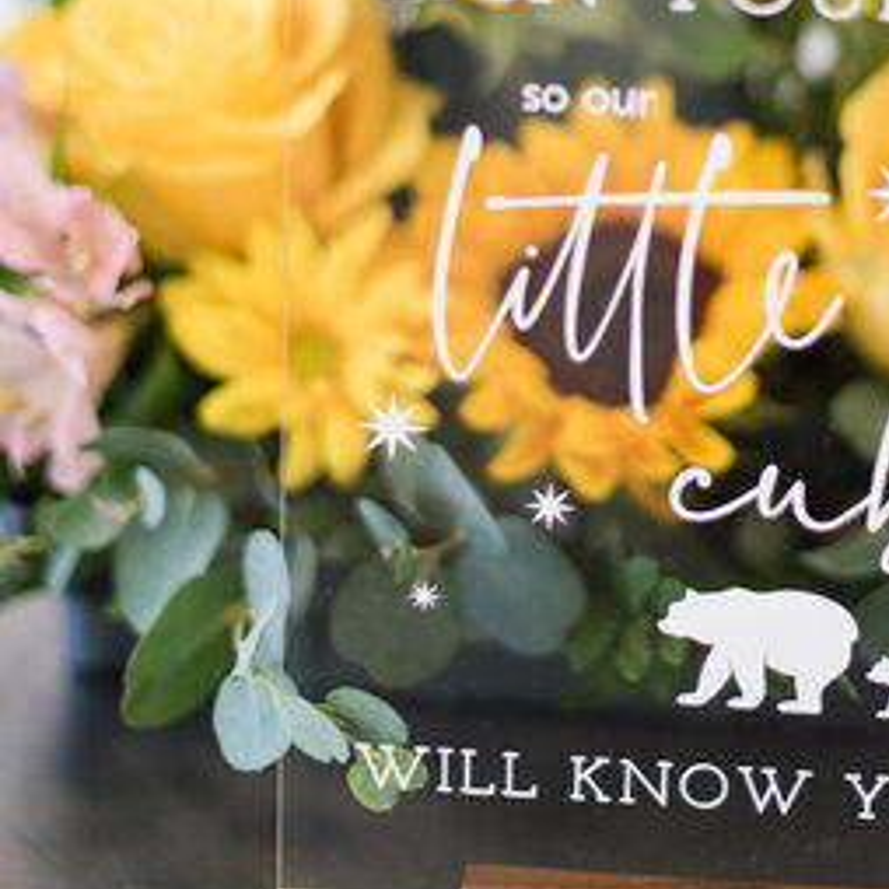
<question>How far into the scene is the clear acrylic panel, counting from the camera (centimeters)? Roughly is fine.</question>
<answer>68</answer>
<question>how far away is the clear acrylic panel at pixel (827,267) from the spot at pixel (656,509)
(Unit: centimeters) Roughly is fine.</question>
<answer>7</answer>
<question>How far is the yellow sunflower at pixel (596,386) from me, looking through this camera (centimeters)? Roughly is fine.</question>
<answer>68</answer>
<question>The spot at pixel (64,778) closer than 120 cm to the lens? (Y/N)</question>
<answer>Y</answer>
<question>Checking: how far is the yellow sunflower at pixel (596,386) from the spot at pixel (754,446) (centimeters)? Roughly is fine.</question>
<answer>4</answer>
